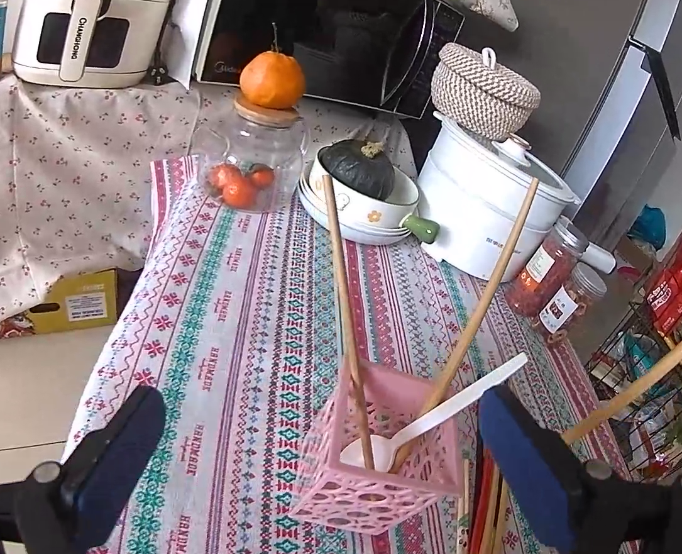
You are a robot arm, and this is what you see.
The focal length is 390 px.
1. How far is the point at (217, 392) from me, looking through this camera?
0.279 m.
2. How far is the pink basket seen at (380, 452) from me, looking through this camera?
0.223 m.
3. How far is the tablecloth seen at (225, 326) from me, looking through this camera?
0.327 m.
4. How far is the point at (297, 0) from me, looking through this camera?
0.442 m.
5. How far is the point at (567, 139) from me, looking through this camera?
0.649 m.
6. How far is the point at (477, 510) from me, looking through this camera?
0.261 m.
